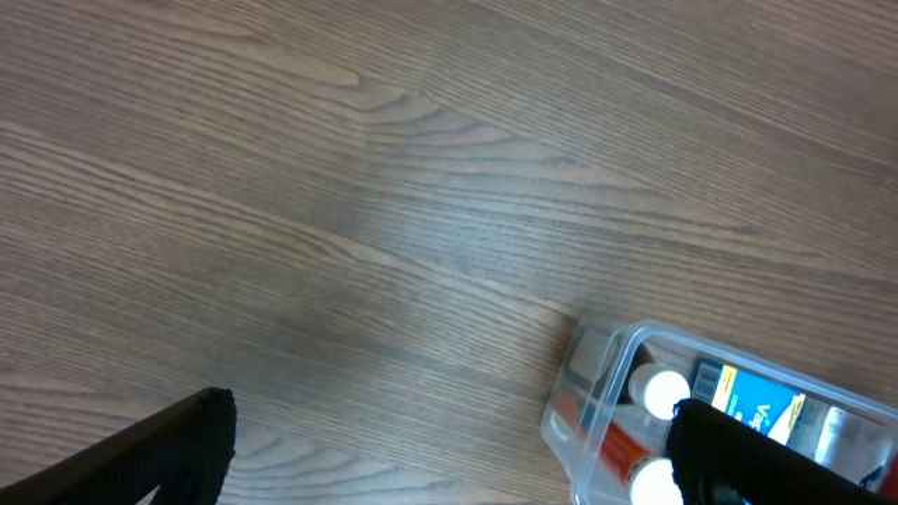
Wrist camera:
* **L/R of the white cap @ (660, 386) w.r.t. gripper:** right
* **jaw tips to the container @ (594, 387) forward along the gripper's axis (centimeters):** 17.5
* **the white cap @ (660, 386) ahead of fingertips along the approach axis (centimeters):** 13.8
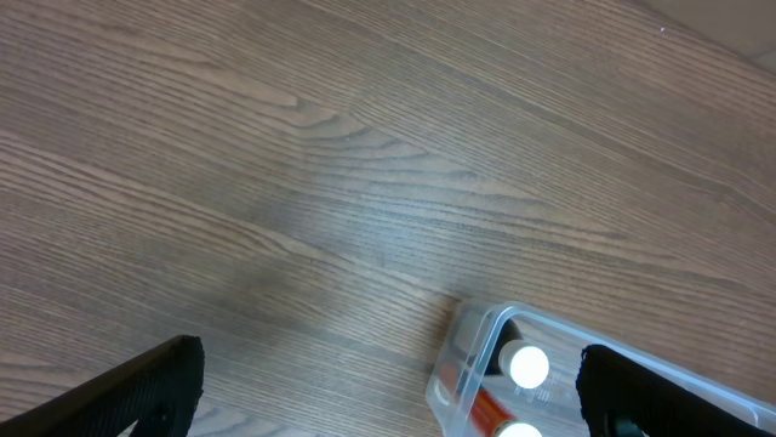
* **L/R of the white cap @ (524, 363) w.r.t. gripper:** right
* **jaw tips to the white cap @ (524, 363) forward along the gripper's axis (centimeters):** 13.3
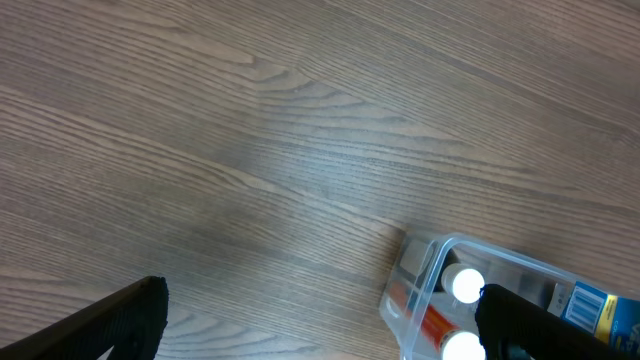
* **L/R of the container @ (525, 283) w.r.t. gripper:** right
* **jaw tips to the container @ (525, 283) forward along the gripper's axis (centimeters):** 24.3
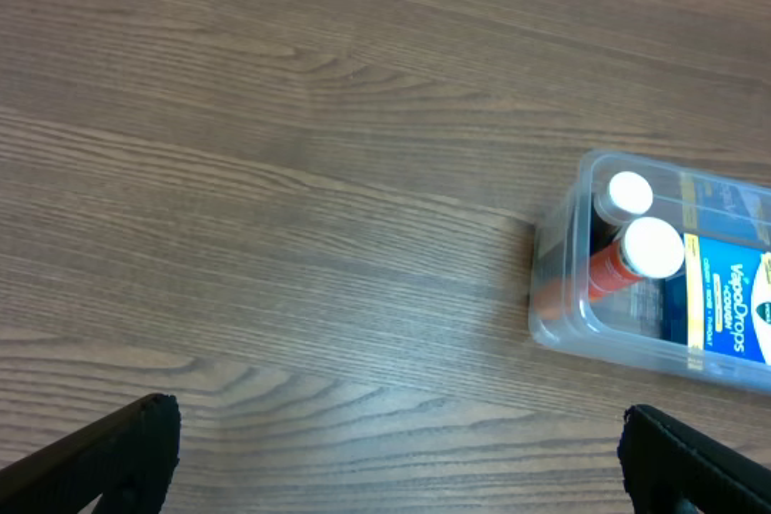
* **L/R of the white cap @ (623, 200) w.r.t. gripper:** right
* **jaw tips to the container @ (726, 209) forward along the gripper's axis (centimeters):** 25.7
